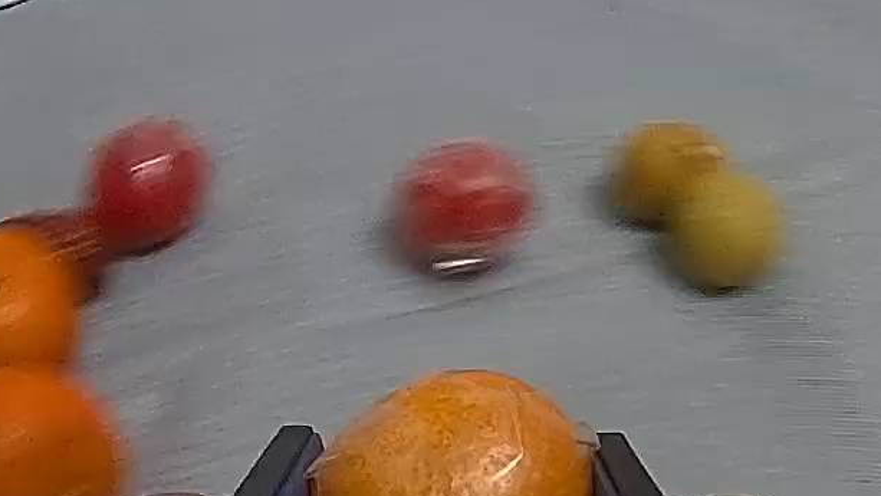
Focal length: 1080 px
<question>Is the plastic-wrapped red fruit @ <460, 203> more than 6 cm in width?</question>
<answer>No</answer>
